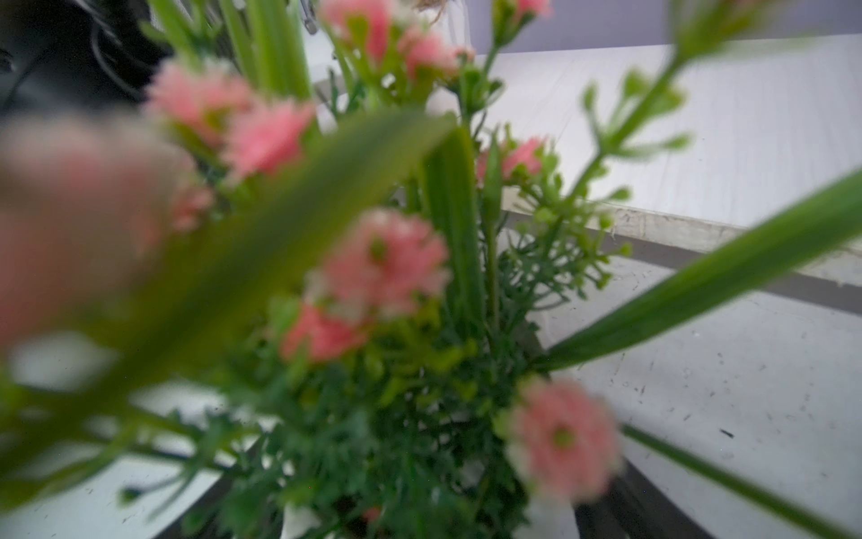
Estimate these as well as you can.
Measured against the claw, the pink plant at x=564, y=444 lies right.
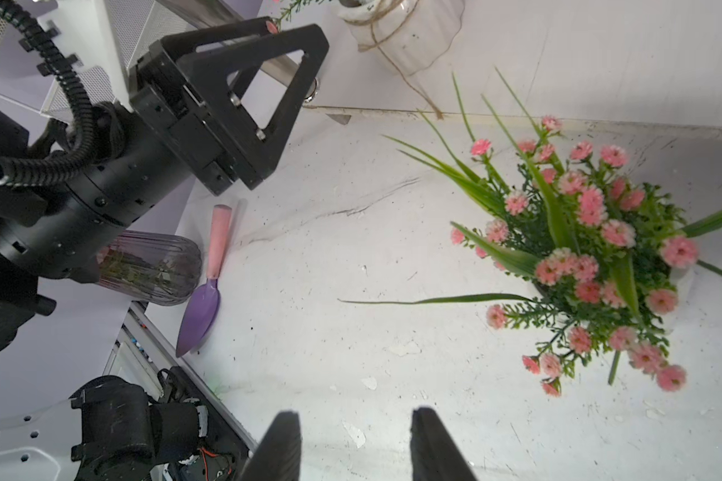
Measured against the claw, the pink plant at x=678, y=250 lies right.
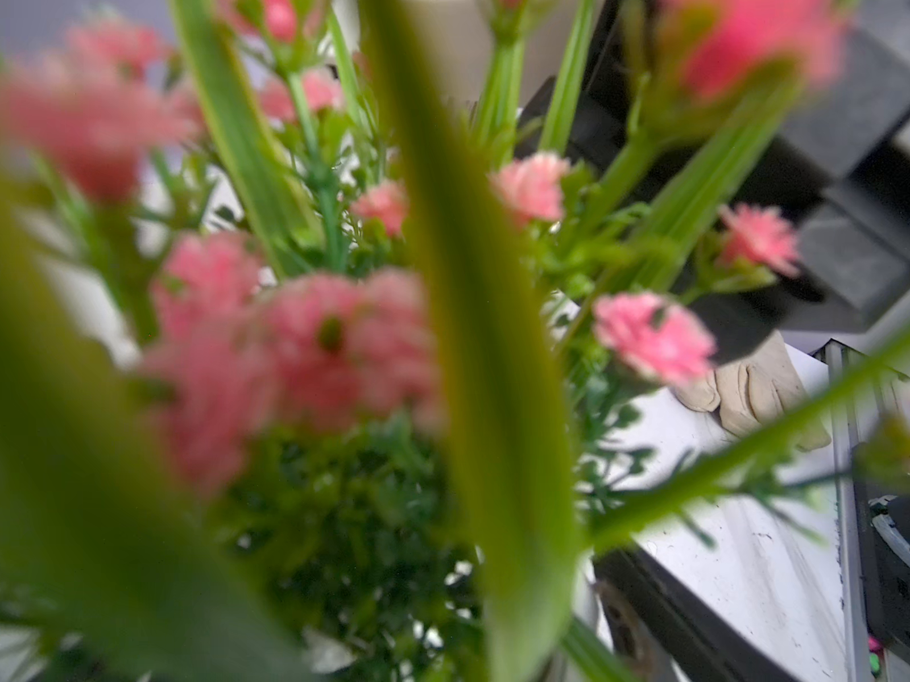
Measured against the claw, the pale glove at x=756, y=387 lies right.
